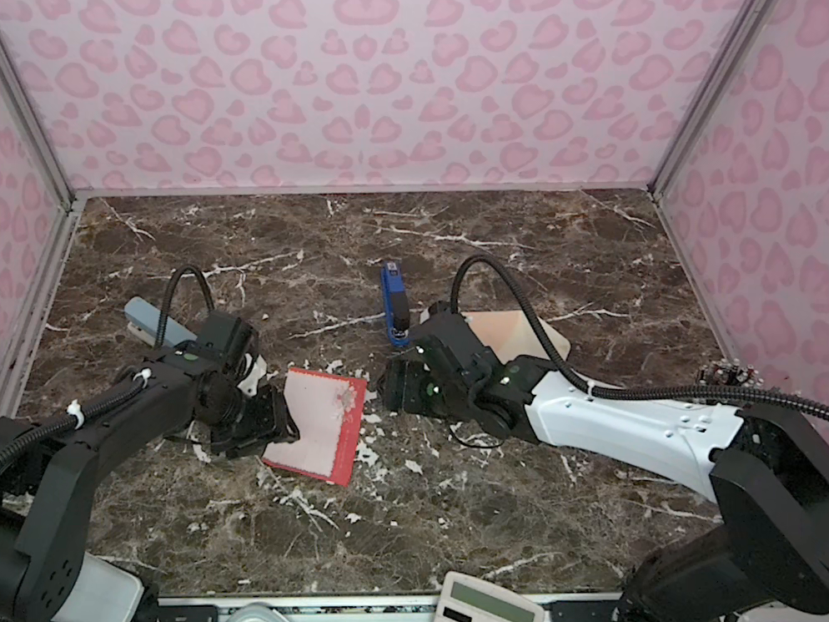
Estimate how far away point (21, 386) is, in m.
0.98
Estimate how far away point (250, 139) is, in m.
1.18
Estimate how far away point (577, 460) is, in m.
0.89
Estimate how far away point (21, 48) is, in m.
1.02
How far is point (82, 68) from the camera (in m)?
1.06
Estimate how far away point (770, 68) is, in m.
0.98
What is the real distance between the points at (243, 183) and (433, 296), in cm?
45.4
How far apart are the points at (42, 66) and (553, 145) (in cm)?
93.4
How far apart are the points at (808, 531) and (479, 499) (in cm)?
46.1
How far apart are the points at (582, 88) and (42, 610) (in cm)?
106.5
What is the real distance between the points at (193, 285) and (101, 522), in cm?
39.5
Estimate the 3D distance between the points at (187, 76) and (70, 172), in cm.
35.1
